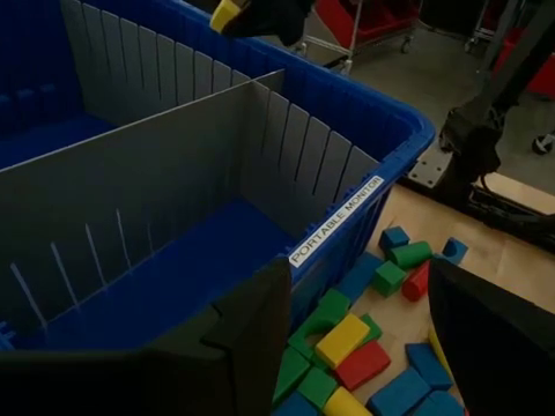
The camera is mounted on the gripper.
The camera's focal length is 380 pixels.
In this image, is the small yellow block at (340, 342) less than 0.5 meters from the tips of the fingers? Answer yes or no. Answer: Yes.
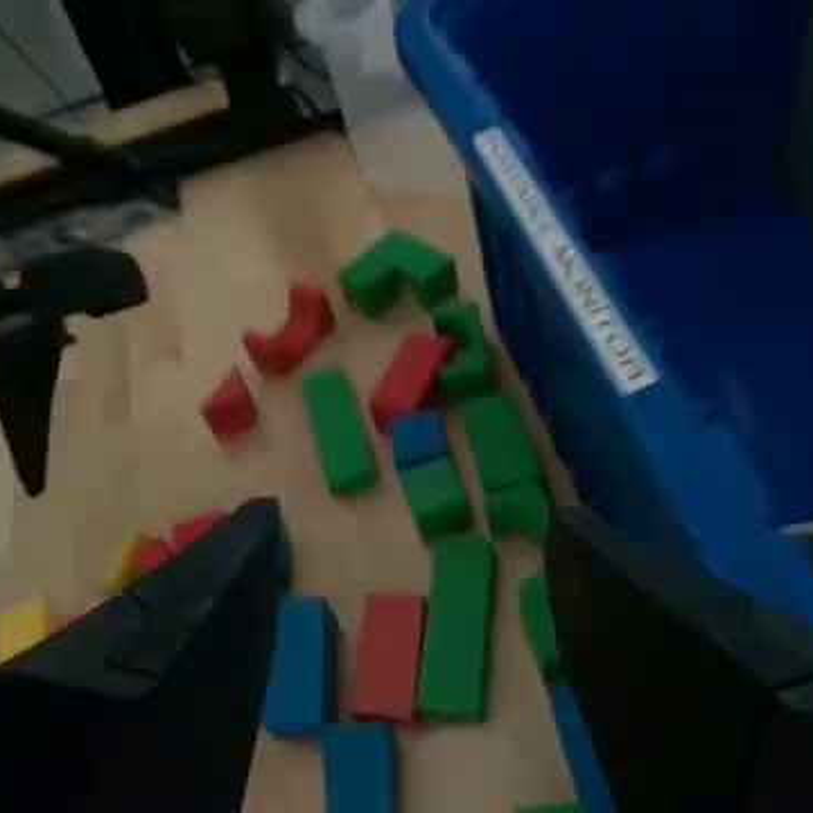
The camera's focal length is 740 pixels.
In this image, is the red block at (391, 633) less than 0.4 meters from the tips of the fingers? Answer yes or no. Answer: Yes.
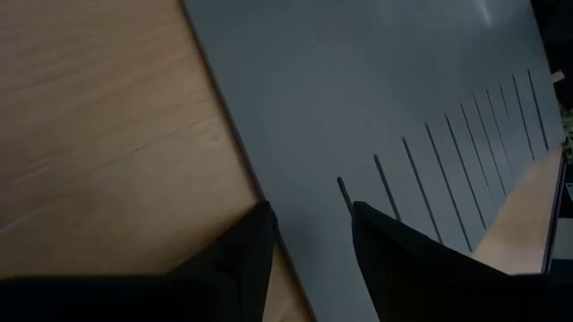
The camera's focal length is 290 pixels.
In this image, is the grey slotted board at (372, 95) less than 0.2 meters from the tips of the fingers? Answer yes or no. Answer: Yes.
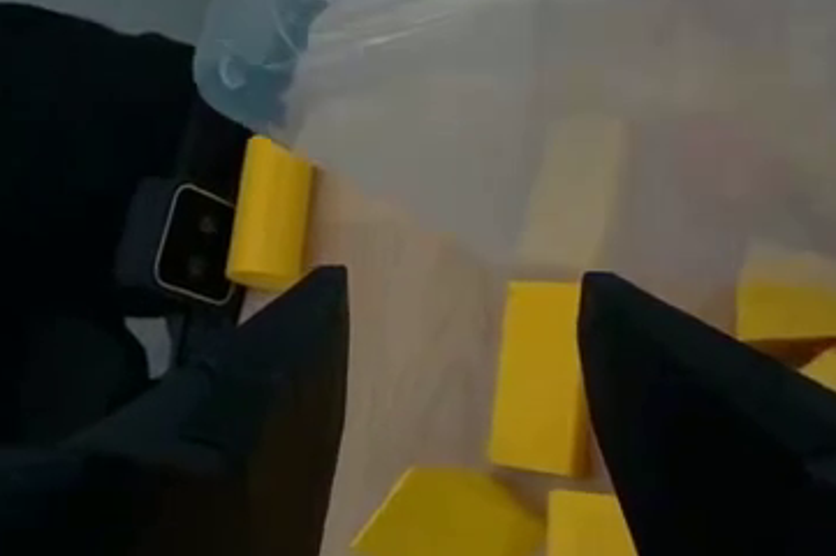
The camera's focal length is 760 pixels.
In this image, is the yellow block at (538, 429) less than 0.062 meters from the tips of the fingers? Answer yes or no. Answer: No.
